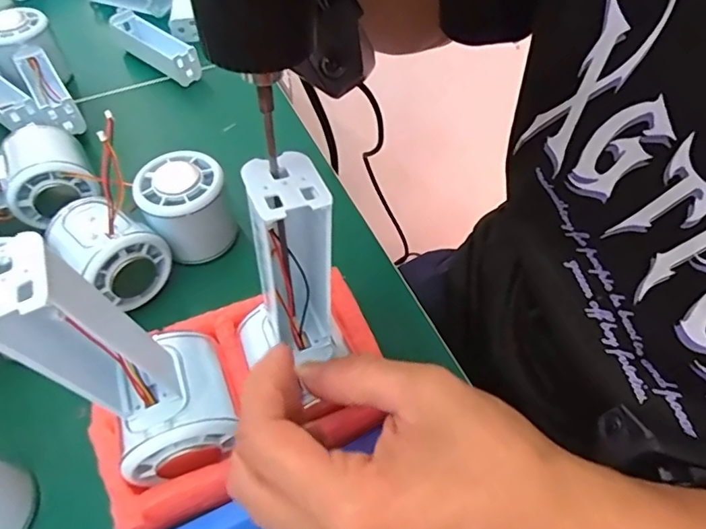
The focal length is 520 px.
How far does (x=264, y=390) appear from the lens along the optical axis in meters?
0.17

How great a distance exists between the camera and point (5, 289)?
0.16 metres

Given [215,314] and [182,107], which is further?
[182,107]

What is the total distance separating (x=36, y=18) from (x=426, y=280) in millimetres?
431

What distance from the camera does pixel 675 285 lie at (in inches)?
10.01

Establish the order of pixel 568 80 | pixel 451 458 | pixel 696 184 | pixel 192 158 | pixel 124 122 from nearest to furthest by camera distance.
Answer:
pixel 451 458, pixel 696 184, pixel 568 80, pixel 192 158, pixel 124 122

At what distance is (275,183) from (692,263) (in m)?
0.20

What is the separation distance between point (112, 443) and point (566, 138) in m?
0.29

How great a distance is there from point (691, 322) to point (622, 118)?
0.10m

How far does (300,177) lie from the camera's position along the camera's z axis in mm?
182

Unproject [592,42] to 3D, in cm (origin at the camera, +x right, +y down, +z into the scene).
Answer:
(11.6, -10.8, 25.1)

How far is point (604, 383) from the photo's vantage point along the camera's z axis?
0.29 meters

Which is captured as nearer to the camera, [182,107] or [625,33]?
[625,33]

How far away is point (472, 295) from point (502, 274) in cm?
4.1

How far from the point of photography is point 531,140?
1.052ft

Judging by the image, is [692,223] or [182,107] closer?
[692,223]

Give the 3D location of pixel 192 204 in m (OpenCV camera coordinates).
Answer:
(-0.099, -0.037, 0.317)

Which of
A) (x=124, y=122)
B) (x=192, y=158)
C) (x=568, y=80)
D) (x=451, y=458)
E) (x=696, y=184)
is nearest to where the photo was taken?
(x=451, y=458)

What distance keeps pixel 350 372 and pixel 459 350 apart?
237 mm

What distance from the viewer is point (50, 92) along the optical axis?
0.47m

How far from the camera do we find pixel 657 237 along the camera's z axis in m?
0.26

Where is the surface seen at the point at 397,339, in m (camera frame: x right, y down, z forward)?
(0.024, 0.040, 0.276)

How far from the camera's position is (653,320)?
269mm
